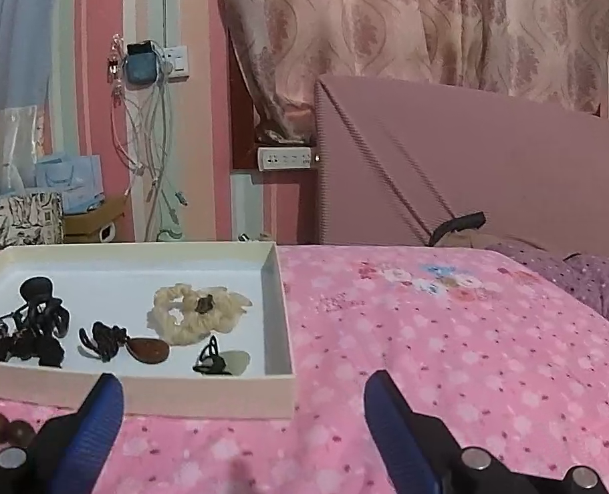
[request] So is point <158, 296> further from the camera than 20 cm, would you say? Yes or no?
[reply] yes
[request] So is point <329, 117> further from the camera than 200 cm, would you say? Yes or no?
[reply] no
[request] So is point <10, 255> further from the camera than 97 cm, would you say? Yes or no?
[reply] no
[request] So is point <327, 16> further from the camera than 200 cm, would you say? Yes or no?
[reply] no
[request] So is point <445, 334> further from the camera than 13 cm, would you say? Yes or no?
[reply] yes
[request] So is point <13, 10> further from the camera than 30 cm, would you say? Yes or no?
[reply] yes
